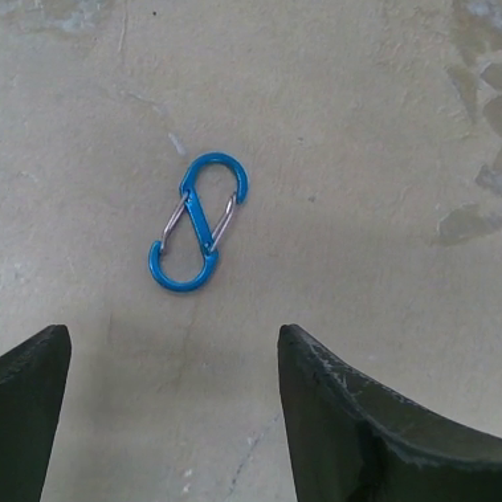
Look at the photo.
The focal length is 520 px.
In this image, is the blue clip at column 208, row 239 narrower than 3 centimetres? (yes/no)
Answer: Yes.
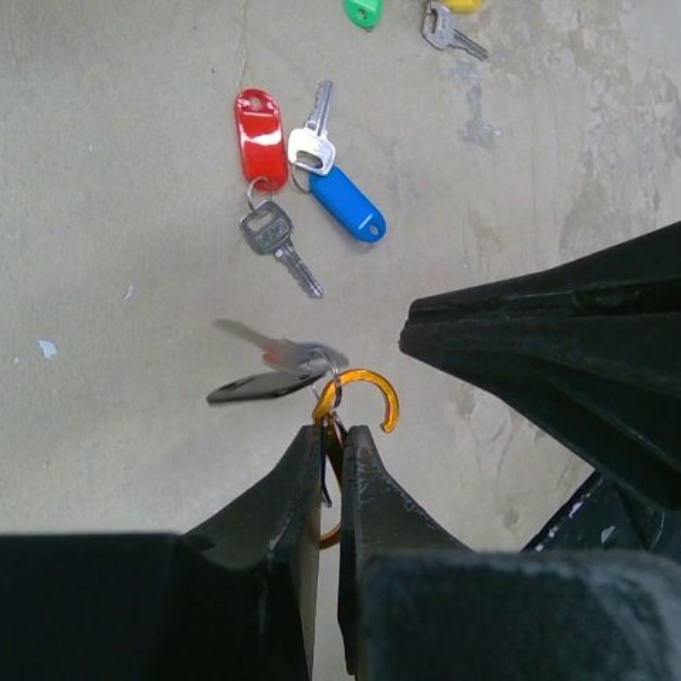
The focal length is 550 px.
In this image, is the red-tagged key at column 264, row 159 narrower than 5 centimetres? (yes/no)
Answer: Yes.
